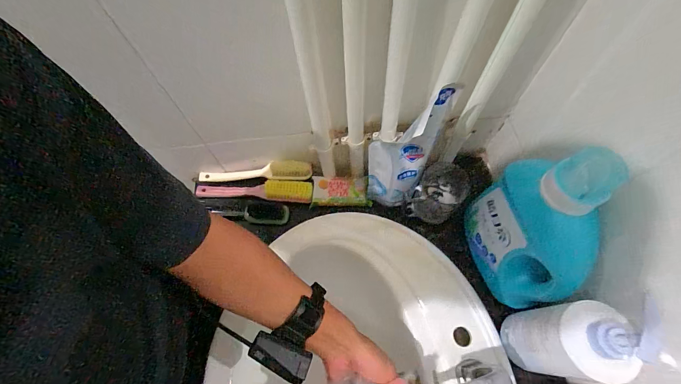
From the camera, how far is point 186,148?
525mm

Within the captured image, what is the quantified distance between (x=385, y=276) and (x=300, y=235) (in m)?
0.166

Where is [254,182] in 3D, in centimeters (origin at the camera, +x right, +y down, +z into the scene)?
(-16.7, -1.9, 60.2)

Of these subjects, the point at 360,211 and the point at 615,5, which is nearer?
the point at 615,5

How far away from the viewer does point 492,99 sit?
0.490 metres

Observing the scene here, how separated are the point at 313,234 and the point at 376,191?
138mm

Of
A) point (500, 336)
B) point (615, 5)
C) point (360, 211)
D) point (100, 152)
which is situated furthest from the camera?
point (360, 211)

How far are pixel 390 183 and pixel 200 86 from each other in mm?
322

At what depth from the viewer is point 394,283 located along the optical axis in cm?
52.6

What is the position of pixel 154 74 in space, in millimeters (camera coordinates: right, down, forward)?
(-243, -153, 404)

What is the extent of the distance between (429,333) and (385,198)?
23.2 centimetres

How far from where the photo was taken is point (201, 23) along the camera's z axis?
374mm

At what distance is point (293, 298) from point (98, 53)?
1.191ft

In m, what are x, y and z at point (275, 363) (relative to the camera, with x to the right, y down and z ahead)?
(-0.073, 0.191, 0.346)

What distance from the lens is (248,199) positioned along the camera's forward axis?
59.3 centimetres

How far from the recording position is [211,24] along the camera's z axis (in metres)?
0.380

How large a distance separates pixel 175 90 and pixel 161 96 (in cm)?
2.0

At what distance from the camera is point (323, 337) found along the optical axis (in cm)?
38.9

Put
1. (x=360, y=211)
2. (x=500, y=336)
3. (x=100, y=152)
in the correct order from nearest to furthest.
(x=100, y=152), (x=500, y=336), (x=360, y=211)

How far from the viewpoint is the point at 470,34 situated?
369 mm

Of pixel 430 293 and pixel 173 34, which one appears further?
pixel 430 293

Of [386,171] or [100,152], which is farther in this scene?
[386,171]

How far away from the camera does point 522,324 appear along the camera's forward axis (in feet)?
1.392
